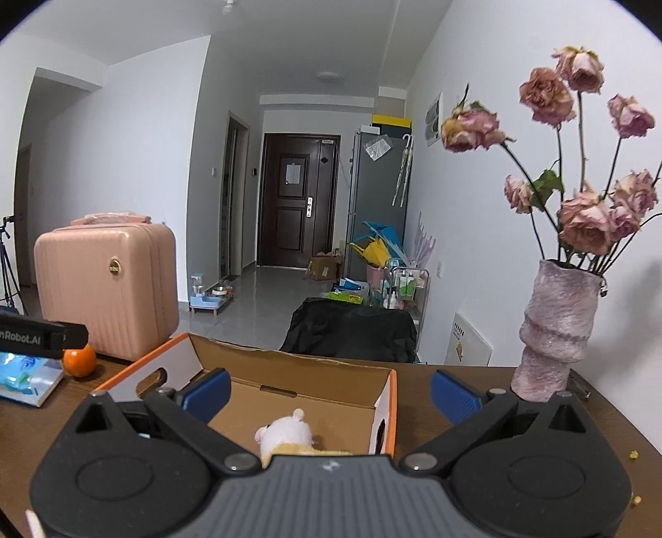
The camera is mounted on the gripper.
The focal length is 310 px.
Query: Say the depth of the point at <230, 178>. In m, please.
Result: It's about 3.499 meters away.
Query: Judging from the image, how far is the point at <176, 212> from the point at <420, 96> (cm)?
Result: Just about 246.3 centimeters.
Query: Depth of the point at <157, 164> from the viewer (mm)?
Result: Approximately 2318 millimeters.
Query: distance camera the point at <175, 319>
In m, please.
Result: About 0.545 meters from the camera.
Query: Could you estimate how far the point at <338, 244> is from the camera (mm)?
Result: About 4725 millimeters from the camera.
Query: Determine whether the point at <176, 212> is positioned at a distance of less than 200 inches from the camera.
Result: yep
